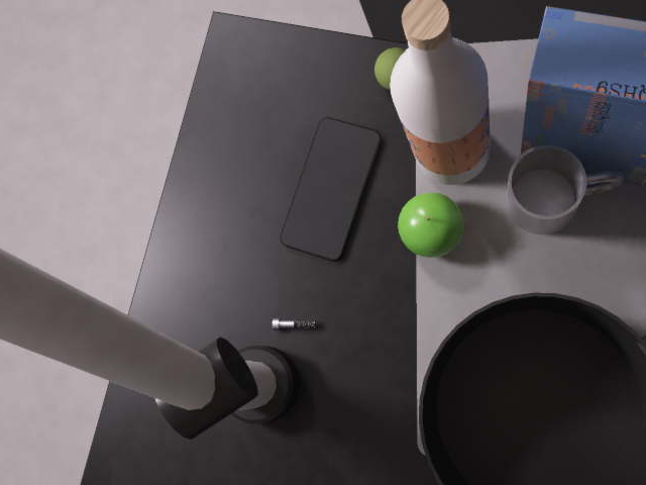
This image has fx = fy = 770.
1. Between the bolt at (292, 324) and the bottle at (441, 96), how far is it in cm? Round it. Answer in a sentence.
From the bottle at (441, 96) to the bolt at (292, 324) it is 31 cm.
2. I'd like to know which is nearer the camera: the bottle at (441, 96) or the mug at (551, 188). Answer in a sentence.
Depth-wise, of the bottle at (441, 96) and the mug at (551, 188), the nearer is the bottle.
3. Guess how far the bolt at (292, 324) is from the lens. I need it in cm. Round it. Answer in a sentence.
The bolt at (292, 324) lies at roughly 78 cm from the camera.
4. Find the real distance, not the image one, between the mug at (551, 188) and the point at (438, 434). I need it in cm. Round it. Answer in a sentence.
The point at (438, 434) lies at a distance from the mug at (551, 188) of about 26 cm.
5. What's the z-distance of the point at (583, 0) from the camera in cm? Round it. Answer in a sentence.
The z-distance from the camera to the point at (583, 0) is 123 cm.
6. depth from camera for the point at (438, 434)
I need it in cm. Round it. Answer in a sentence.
The distance from the camera to the point at (438, 434) is 72 cm.
